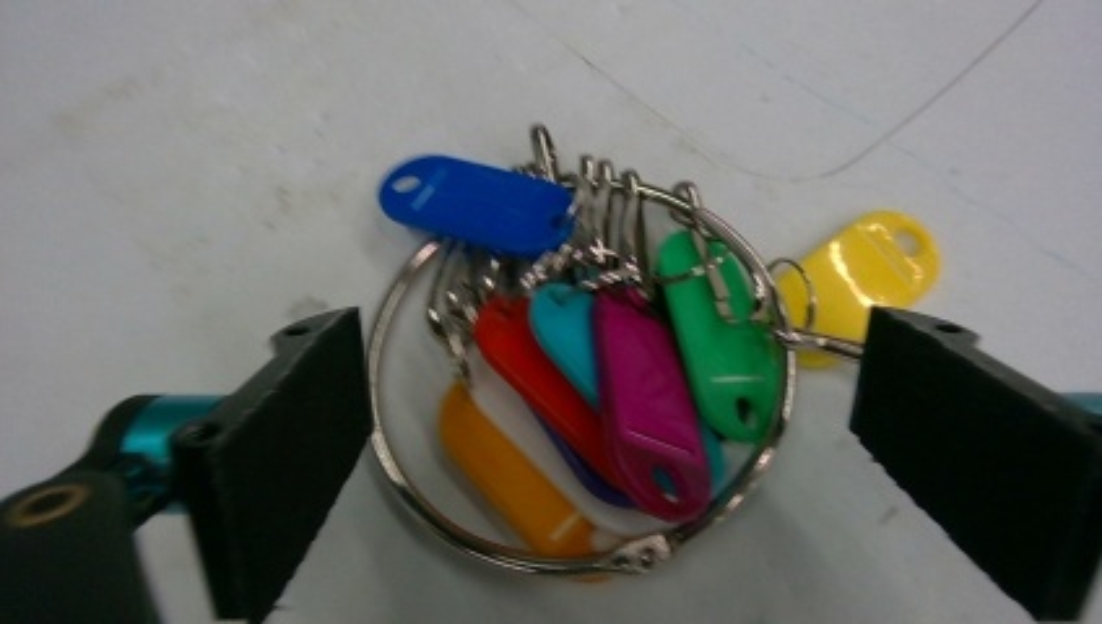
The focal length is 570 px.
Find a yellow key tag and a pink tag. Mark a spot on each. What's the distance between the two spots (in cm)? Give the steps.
Yellow key tag: at (549, 523), depth ≈ 10.2 cm
Pink tag: at (653, 427), depth ≈ 9.3 cm
Gap across the image ≈ 2.6 cm
Depth gap = 10.2 - 9.3 = 0.9 cm
Straight-line distance = √(gap across the image² + depth gap²) = √(2.6² + 0.9²) = 2.8 cm
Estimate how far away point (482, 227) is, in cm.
11.9
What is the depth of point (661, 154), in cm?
14.3
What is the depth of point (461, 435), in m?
0.11
